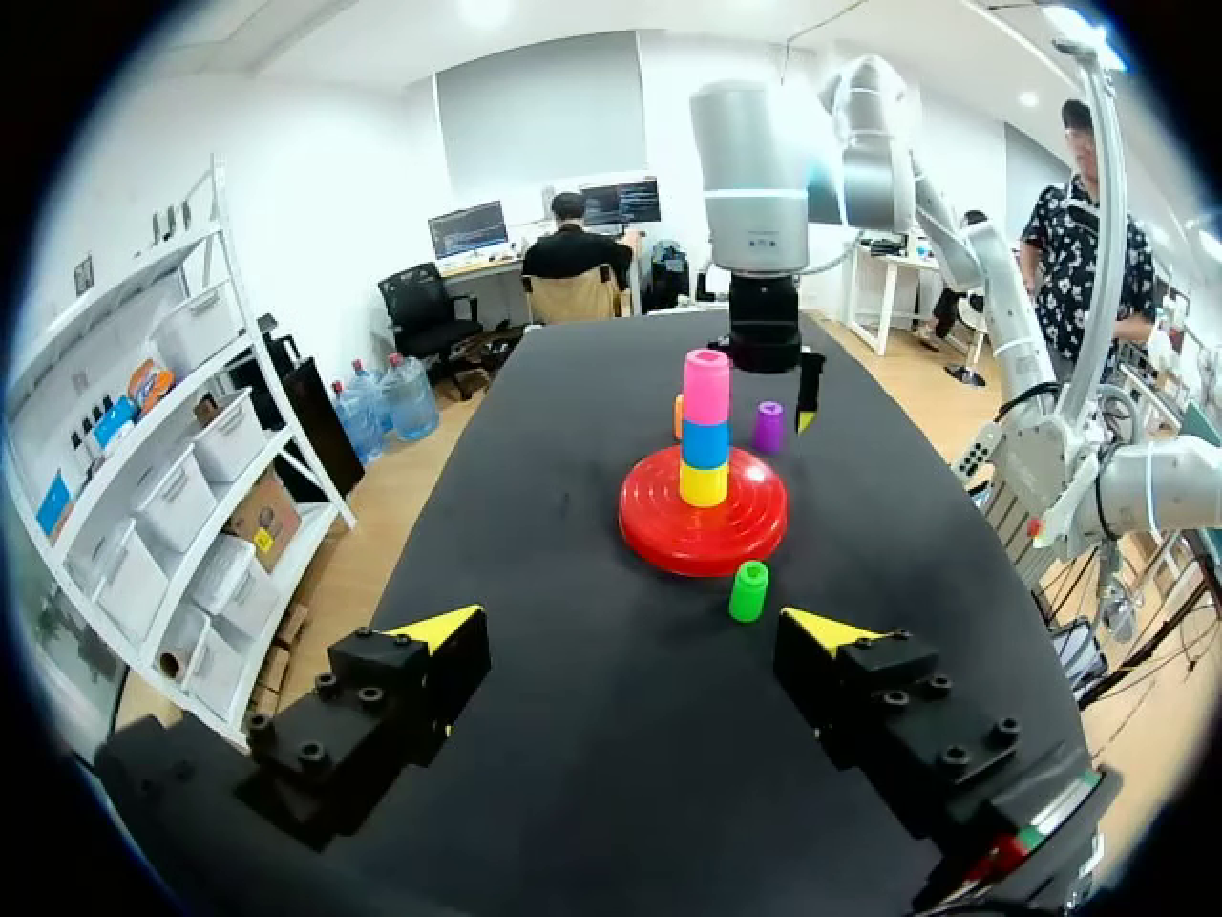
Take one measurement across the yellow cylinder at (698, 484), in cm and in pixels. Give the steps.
Real span ≈ 4.3 cm
Opposite edges: (680, 483), (726, 487)
Apparent span = √((726 - 680)² + (487 - 483)²) = 46 px
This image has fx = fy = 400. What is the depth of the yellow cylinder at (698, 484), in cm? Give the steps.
Distance = focal length × real span / apparent span = 400 × 4.3 / 46 = 37.4 cm
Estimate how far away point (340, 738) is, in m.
0.041
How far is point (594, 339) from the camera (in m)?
0.856
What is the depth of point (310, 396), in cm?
143.3
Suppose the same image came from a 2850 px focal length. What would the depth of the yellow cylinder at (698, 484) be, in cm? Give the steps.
Distance = focal length × real span / apparent span = 2850 × 4.3 / 46 = 266.4 cm
